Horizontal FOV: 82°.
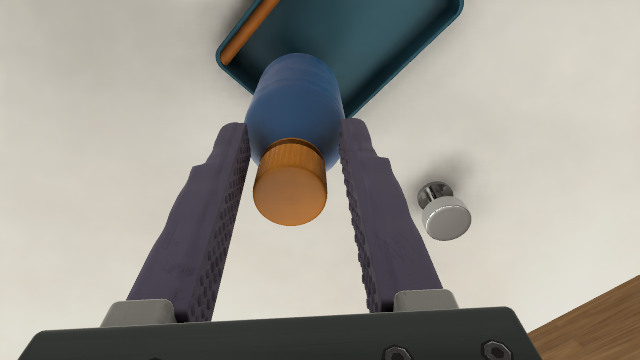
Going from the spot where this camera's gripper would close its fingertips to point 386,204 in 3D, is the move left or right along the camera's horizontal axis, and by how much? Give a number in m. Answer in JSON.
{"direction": "right", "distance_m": 0.031}

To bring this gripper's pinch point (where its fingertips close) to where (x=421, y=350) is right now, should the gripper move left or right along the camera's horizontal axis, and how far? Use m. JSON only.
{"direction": "right", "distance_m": 0.027}

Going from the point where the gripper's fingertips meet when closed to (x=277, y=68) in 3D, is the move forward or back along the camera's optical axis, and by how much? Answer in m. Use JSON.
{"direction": "forward", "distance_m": 0.035}

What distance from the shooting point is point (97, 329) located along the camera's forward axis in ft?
0.202

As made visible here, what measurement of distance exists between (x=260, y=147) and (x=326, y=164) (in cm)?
3.1

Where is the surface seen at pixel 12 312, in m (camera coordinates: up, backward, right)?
(-0.147, -0.411, -0.341)

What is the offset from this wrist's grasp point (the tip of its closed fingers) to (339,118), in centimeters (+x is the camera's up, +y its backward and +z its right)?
(1.0, -0.8, 2.1)

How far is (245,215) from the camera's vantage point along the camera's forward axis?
347mm

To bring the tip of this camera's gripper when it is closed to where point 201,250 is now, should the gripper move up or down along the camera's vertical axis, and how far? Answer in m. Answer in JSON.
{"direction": "down", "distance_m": 0.037}

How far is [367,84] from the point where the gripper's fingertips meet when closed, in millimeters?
132

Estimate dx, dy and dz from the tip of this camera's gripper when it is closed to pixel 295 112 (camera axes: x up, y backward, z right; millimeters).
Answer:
(10, 5, 1)

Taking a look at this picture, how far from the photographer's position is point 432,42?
269mm

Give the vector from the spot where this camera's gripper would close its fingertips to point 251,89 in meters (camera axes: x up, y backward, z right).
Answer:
(0.044, -0.092, -0.036)

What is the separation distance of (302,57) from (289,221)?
0.113 metres

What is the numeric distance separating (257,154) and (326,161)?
3.1 centimetres

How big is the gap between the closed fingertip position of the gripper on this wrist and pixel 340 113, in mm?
27

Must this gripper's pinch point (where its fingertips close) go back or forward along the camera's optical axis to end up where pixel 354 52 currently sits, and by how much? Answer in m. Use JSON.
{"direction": "forward", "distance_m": 0.102}

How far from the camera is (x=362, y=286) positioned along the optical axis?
15.81 inches

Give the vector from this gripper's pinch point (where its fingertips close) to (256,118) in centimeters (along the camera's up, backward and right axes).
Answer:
(0.9, -0.2, -1.7)

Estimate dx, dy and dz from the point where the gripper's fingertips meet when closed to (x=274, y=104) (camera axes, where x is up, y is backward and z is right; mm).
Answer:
(15, 1, -9)
